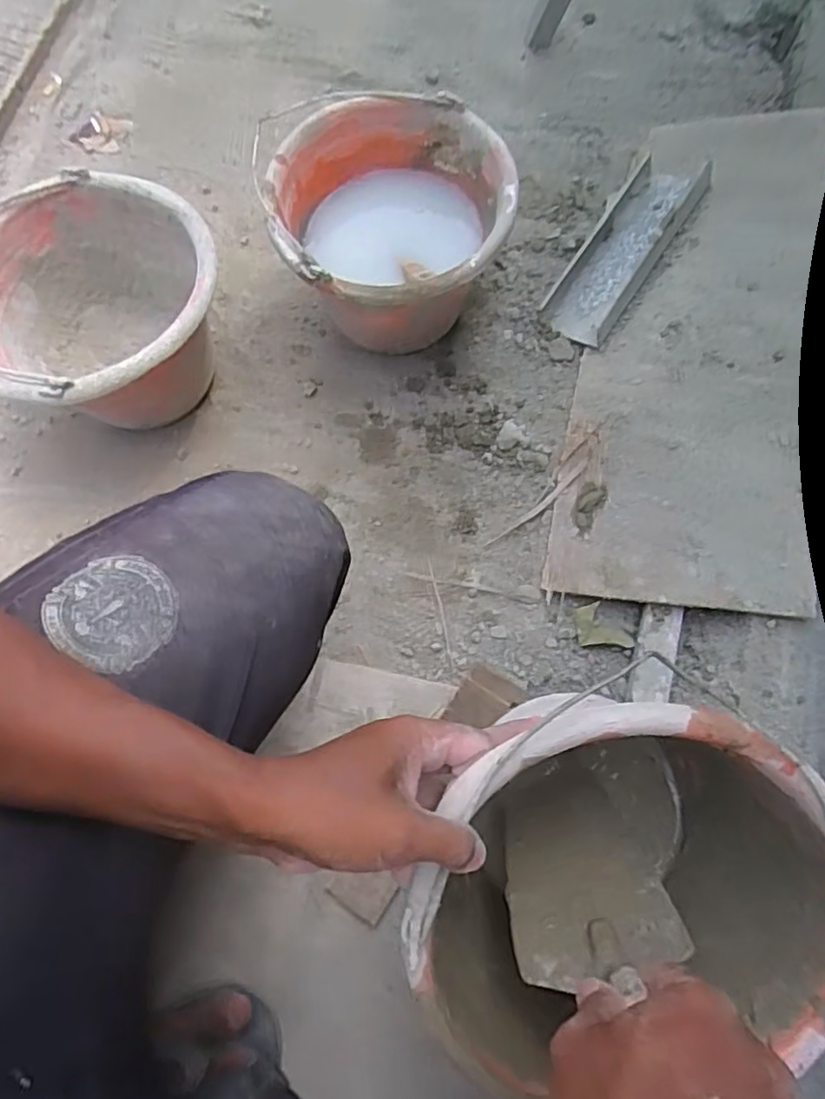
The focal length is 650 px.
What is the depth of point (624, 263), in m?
0.721
